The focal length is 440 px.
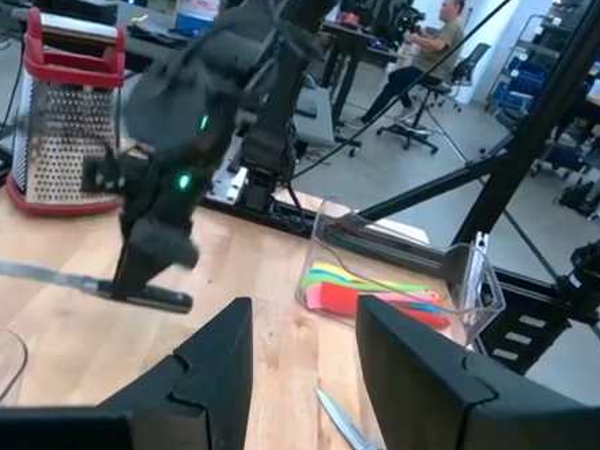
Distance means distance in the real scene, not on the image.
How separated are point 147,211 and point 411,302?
42.3 cm

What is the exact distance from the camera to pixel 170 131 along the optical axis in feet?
1.066

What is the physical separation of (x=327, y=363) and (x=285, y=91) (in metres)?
0.383

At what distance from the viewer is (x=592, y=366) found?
7.534ft

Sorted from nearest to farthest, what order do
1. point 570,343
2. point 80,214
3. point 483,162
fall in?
point 80,214
point 483,162
point 570,343

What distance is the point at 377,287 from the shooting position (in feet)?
2.173

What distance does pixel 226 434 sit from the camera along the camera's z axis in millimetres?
70

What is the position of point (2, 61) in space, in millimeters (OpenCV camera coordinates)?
(-2507, -1378, 3496)

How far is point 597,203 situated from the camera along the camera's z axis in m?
4.515

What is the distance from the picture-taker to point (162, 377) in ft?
0.212

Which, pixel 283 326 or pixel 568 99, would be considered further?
pixel 568 99

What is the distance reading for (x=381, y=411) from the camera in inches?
3.54

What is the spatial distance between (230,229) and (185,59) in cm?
39.6

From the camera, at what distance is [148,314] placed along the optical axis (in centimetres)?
49.1

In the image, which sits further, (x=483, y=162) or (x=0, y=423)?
(x=483, y=162)

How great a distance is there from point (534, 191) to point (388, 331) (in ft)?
17.394

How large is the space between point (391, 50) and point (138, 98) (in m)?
4.154

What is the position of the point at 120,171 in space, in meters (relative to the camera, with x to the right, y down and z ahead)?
(-0.156, -0.046, 0.372)

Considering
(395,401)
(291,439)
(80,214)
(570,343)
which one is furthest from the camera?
(570,343)

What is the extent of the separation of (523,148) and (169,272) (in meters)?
0.536

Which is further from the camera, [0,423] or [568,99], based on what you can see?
[568,99]

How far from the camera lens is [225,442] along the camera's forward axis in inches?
2.73

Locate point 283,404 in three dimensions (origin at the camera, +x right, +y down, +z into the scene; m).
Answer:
(-0.017, 0.185, 0.449)
